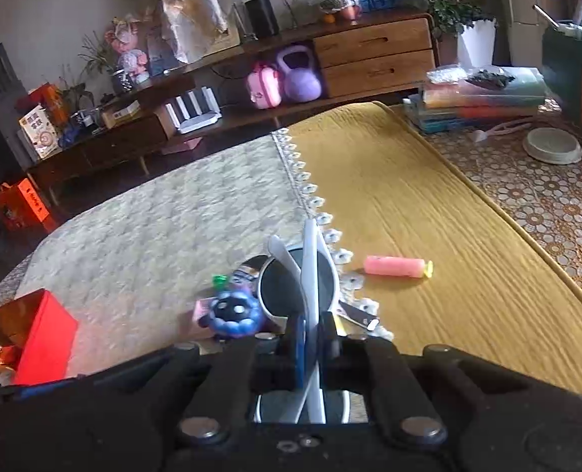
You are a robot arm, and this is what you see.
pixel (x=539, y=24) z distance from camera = 113.6cm.
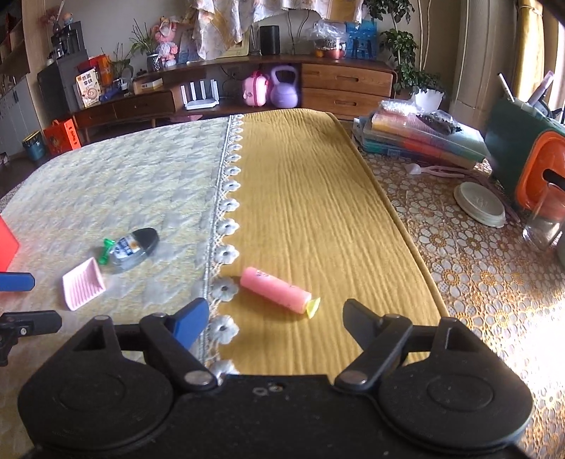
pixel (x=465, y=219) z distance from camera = 25.5cm.
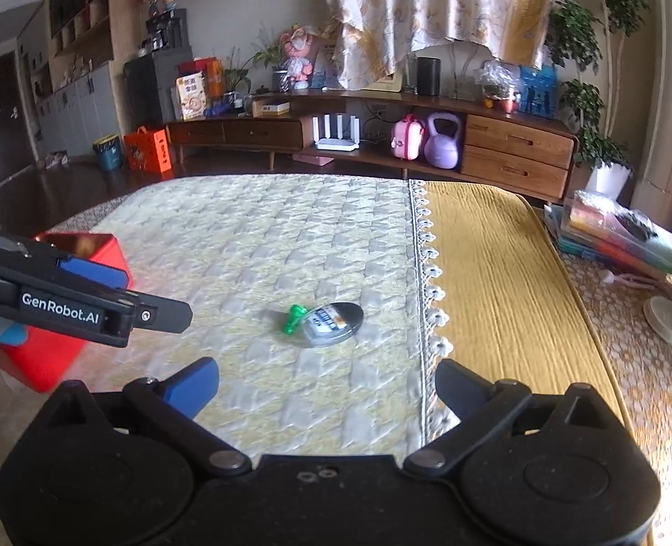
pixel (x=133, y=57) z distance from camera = 209.5cm.
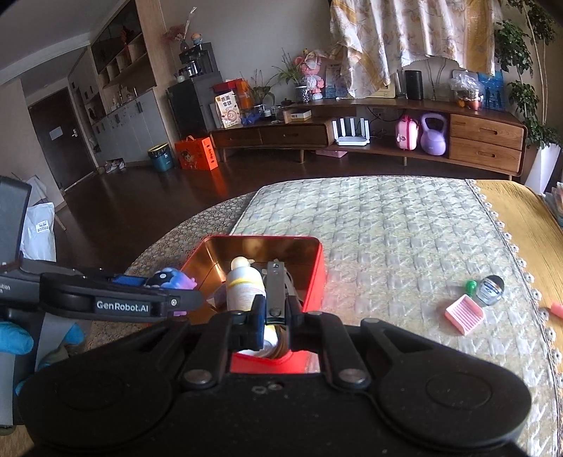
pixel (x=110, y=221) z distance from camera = 206.7cm.
